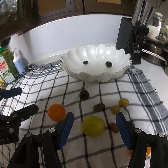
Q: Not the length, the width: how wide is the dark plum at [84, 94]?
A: roughly 28 millimeters
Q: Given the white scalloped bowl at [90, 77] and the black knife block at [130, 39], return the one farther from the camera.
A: the black knife block
